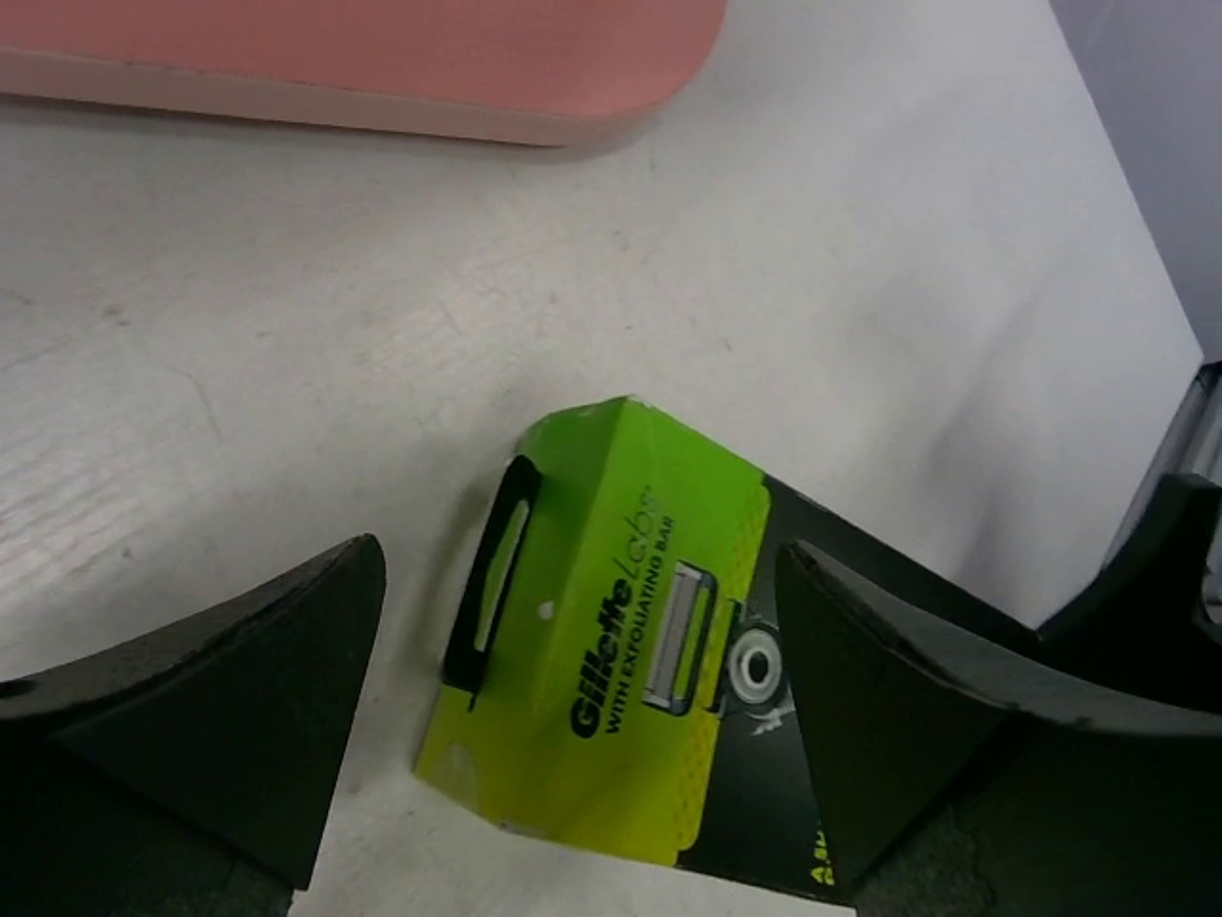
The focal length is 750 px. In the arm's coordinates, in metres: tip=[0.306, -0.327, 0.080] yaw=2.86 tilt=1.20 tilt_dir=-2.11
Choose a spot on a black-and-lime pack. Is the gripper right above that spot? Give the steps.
Black-and-lime pack: pixel (701, 679)
Spot straight below the gripper: (520, 565)
Gap right in the image ≈ 0.040 m
Gap up in the image ≈ -0.025 m
Image right, in the arm's axes = (cos(yaw), sin(yaw)) = (cos(2.86), sin(2.86)) = (-0.961, 0.278)
Image up, in the arm's axes = (-sin(yaw), cos(yaw)) = (-0.278, -0.961)
Move = gap right × image right + gap up × image up = 0.040 × (-0.961, 0.278) + (-0.025) × (-0.278, -0.961) = (-0.031, 0.035) m
Target = tip + move = (0.306, -0.327) + (-0.031, 0.035) = (0.275, -0.292) m
Length of the move = √((-0.031)² + 0.035²) = 0.047 m
Lined up (within 0.02 m)? 0.047 ≥ 0.02, so no
